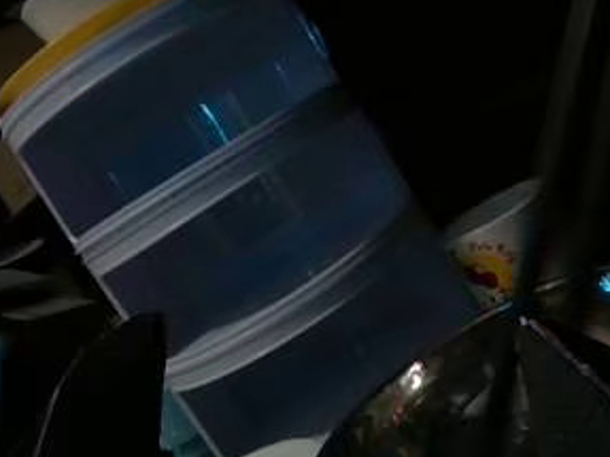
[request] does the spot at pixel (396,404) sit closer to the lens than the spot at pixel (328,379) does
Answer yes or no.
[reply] Yes
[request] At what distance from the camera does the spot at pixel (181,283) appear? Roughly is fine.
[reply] Its depth is about 58 centimetres.
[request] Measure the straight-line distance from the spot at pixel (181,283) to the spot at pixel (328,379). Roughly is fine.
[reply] It's about 12 centimetres.
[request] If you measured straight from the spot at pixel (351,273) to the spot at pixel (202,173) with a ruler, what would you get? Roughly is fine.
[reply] About 12 centimetres.
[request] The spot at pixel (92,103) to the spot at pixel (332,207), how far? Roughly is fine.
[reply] Looks like 17 centimetres.
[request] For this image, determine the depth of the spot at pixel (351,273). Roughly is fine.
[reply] Depth: 55 centimetres.
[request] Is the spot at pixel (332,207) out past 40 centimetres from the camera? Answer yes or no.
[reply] Yes
